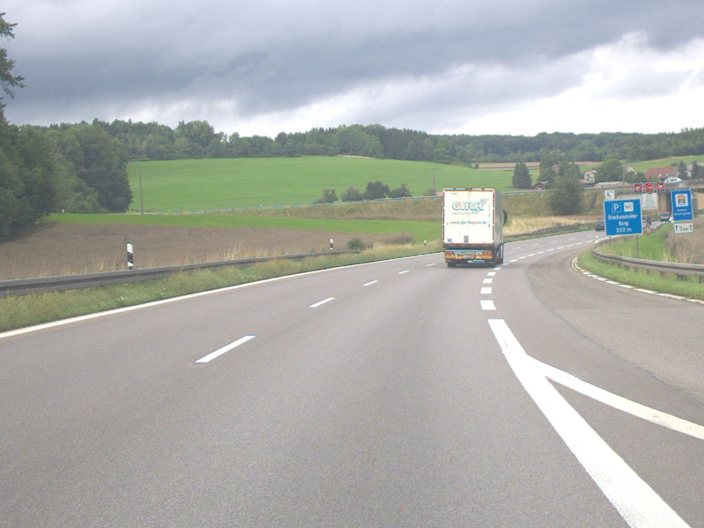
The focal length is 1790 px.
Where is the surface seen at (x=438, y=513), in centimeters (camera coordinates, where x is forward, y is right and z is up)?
(992, 48, -138)

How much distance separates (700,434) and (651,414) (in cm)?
161

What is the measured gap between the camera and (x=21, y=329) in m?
28.5

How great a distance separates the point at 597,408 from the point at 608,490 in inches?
215

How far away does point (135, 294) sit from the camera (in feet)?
132

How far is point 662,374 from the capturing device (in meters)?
19.9

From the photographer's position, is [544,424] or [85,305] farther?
[85,305]

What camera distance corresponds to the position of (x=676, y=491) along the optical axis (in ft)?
35.5

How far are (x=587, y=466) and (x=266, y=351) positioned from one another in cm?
1211

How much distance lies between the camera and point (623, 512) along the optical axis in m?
10.0

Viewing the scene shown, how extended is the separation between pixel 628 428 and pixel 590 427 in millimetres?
324

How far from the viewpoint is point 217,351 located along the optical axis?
2357 cm

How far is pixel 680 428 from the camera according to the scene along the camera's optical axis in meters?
14.5

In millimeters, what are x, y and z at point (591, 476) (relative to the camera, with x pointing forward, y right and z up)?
(11670, 1566, -1381)

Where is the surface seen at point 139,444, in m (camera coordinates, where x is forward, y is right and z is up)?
(13.12, -1.56, -1.31)

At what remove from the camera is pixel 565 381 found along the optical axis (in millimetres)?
19096

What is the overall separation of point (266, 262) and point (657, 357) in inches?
1645

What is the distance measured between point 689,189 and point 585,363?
3123cm

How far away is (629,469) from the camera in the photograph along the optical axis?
469 inches
